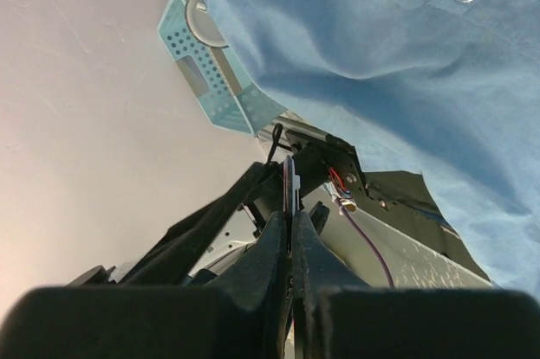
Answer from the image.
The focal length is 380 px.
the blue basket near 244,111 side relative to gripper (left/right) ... left
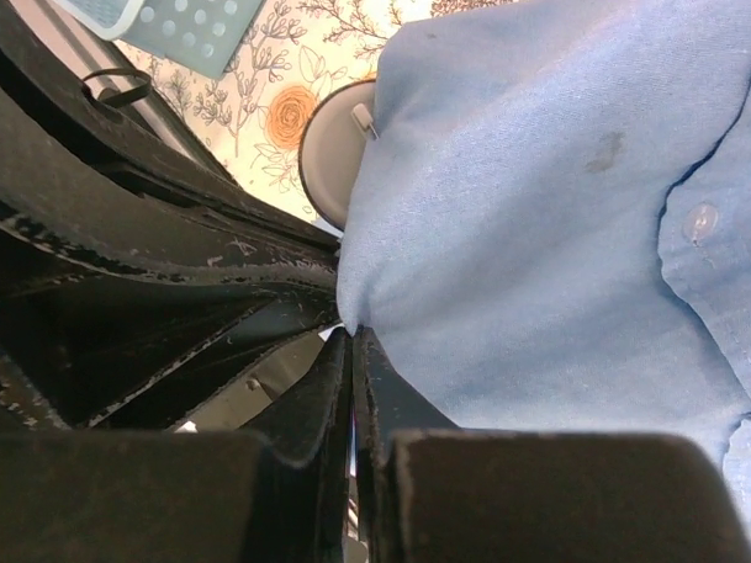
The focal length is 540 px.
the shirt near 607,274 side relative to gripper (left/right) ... right
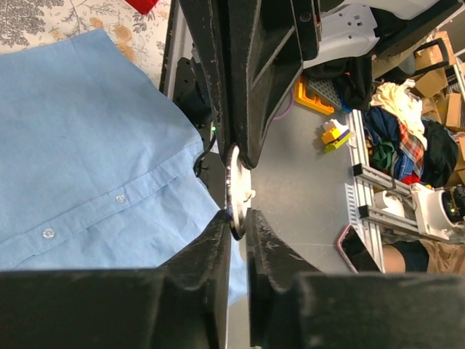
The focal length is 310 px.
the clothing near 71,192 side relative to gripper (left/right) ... left
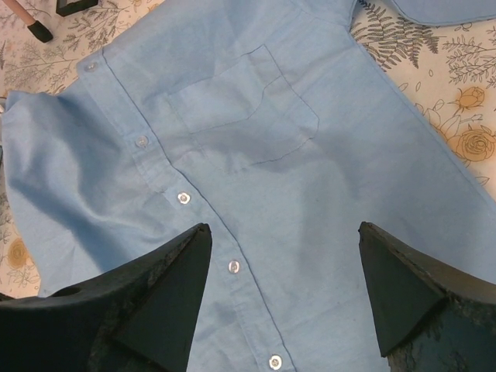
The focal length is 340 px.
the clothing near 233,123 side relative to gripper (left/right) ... left
